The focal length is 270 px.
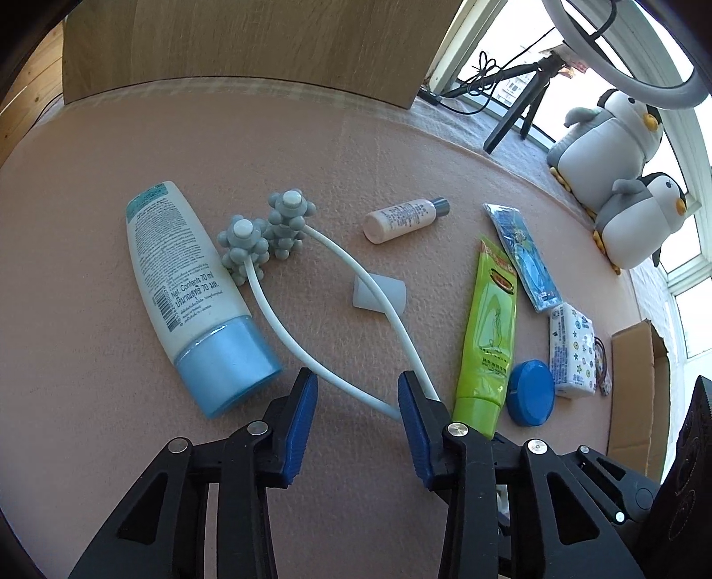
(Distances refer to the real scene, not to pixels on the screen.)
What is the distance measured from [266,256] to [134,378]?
98 mm

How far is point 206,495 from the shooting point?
60 millimetres

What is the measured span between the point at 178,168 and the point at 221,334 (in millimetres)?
147

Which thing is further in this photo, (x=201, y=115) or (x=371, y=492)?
(x=201, y=115)

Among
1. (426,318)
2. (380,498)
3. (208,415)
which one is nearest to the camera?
(208,415)

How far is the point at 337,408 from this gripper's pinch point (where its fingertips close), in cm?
2.1

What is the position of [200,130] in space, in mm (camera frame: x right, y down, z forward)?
(-134, -149, 171)

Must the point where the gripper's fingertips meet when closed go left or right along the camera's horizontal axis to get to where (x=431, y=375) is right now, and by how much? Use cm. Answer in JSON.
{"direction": "right", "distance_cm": 4.4}

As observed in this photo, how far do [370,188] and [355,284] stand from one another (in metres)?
0.083

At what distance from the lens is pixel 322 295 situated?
15.2cm

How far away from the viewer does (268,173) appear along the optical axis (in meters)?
0.172

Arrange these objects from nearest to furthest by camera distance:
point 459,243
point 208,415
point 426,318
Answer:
point 208,415 → point 426,318 → point 459,243

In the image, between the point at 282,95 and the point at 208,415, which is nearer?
the point at 208,415

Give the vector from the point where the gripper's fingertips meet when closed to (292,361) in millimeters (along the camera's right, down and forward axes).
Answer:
(-33, -6, 4)

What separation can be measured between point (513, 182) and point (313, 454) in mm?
344

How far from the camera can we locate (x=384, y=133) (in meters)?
0.227

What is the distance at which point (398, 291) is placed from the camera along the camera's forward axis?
15.6 centimetres

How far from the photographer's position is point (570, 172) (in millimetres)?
329

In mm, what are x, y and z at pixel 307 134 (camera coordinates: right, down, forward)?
(-43, -145, 199)

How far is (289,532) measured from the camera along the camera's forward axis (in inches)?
3.96

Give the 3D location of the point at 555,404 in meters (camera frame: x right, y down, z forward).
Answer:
(0.168, 0.085, 0.177)

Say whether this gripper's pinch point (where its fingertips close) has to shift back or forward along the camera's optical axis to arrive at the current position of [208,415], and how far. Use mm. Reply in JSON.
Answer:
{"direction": "back", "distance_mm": 35}

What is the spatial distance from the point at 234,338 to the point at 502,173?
0.330 metres

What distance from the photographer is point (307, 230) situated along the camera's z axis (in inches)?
5.12

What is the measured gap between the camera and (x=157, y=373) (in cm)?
11.0

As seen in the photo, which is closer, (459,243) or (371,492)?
(371,492)

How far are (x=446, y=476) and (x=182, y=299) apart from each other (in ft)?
0.387
